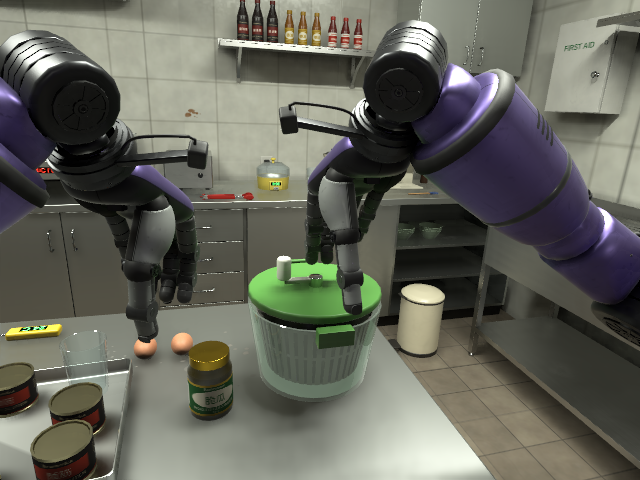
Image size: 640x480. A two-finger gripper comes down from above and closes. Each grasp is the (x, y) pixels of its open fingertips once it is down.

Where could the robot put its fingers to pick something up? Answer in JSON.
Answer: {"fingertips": [[180, 371], [237, 365]]}

